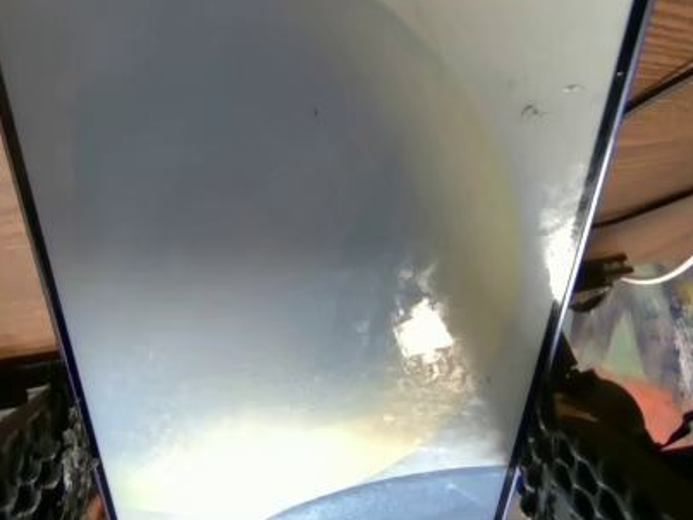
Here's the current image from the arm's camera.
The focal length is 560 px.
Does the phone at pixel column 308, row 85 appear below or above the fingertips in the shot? above
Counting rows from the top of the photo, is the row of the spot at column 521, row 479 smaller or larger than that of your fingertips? larger
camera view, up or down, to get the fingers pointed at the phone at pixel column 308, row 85 up
